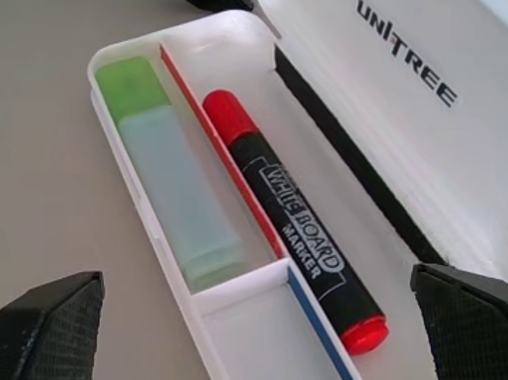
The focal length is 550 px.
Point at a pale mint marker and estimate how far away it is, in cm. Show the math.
Position in the image: (205, 244)
Endpoints: (141, 184), (196, 158)
Apparent size = sqrt((196 - 141)^2 + (184 - 158)^2) = 61 px
Real size ≈ 2.4 cm
Distance = focal length * real size / apparent size = 550 * 2.4 / 61 = 21.6 cm
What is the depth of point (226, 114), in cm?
22.9
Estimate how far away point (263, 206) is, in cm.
20.6
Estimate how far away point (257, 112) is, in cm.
24.9
